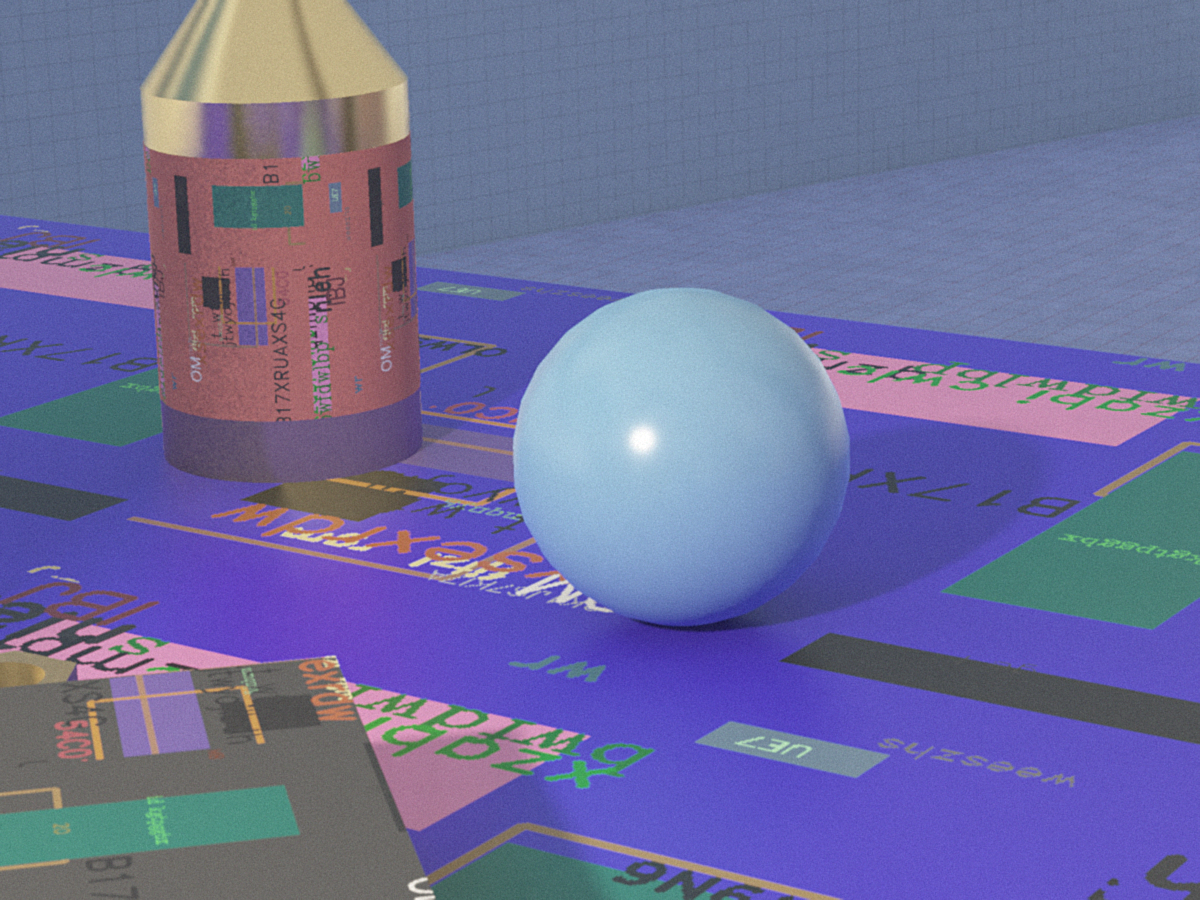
(1) How far is point (97, 155) to the ball seen at (681, 456)? Reply in plain English.
Solution: The Euclidean distance from point (97, 155) to the ball seen at (681, 456) measures 327.4 centimetres.
(2) How far is point (427, 845) to point (731, 119)? Reply in plain English.
Solution: The Euclidean distance from point (427, 845) to point (731, 119) measures 394.5 centimetres.
(3) How far is point (1077, 316) to point (458, 601)? Reply in plain English.
Solution: The Euclidean distance from point (1077, 316) to point (458, 601) measures 310.4 centimetres.
(4) How far is point (349, 143) to point (89, 682)? Reply in plain English.
Solution: The Euclidean distance from point (349, 143) to point (89, 682) measures 23.6 centimetres.
(5) Distance of point (731, 119) from the lens? Reply in plain English.
Solution: The range from the camera to point (731, 119) is 439.7 centimetres.
(6) Depth to the ball seen at (681, 456), please. Reply in plain English.
Solution: The camera sees the ball seen at (681, 456) at a depth of 56.3 centimetres.
